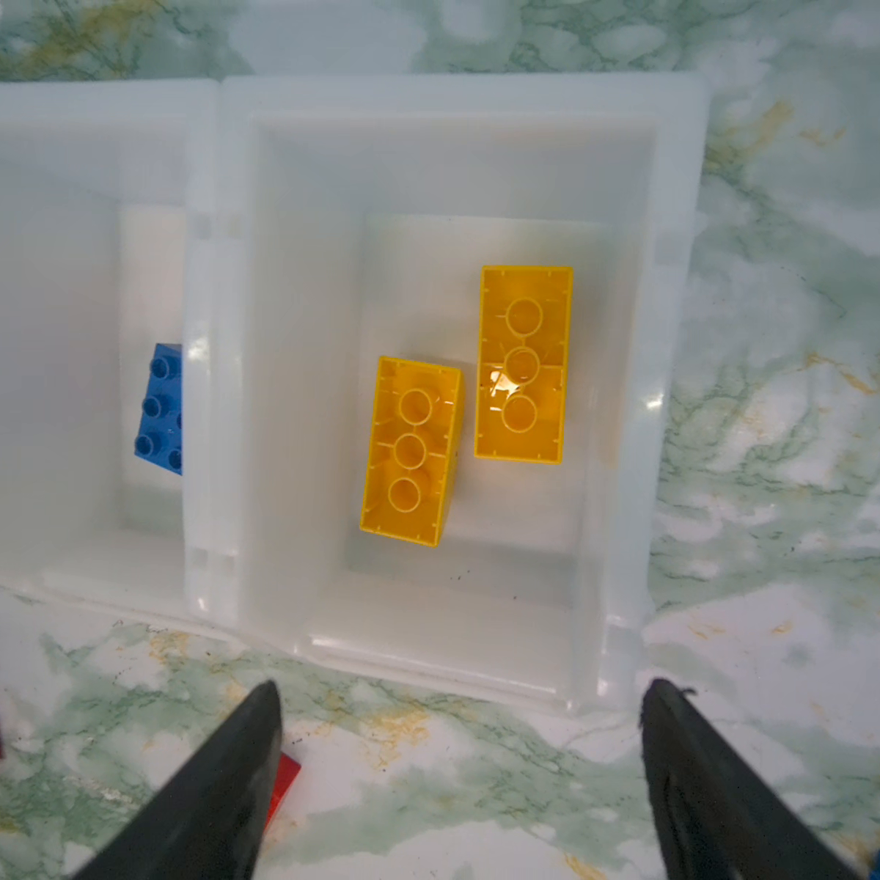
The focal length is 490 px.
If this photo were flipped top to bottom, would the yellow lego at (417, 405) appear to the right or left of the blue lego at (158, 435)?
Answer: right
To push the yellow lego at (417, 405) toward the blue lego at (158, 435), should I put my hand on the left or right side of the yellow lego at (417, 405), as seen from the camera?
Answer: right
